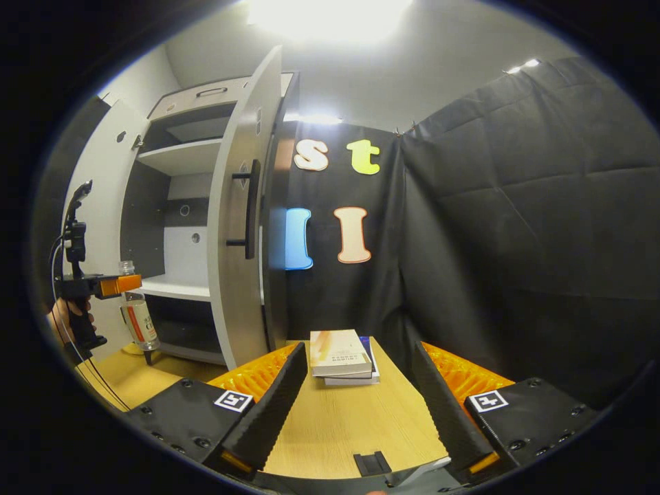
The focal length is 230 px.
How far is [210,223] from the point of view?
237 millimetres

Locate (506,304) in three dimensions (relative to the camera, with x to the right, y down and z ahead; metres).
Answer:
(0.578, 0.218, 0.527)

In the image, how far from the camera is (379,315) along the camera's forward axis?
3.444ft

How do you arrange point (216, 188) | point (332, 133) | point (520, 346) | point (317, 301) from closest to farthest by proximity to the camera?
point (216, 188), point (520, 346), point (317, 301), point (332, 133)

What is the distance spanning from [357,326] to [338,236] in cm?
52.6

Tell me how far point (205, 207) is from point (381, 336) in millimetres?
1078

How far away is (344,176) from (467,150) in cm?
64.0

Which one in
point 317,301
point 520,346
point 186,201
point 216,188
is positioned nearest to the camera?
point 216,188

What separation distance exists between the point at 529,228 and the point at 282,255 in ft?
2.75

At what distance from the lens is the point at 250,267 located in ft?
1.33

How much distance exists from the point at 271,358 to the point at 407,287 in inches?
38.76

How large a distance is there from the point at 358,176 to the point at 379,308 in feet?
2.65

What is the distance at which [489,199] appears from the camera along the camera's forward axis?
0.62 meters

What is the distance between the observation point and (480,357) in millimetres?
571

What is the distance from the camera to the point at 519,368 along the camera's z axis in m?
0.41

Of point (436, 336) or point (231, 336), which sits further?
point (436, 336)

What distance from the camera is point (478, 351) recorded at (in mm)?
587

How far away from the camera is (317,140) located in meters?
1.10

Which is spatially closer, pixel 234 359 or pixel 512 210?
pixel 234 359

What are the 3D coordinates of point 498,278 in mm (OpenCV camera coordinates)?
(565, 117, 573)

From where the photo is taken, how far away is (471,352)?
24.13 inches

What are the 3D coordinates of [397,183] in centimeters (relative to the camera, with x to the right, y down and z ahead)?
(37.2, -41.4, 115.1)

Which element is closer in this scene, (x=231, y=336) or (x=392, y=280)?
(x=231, y=336)
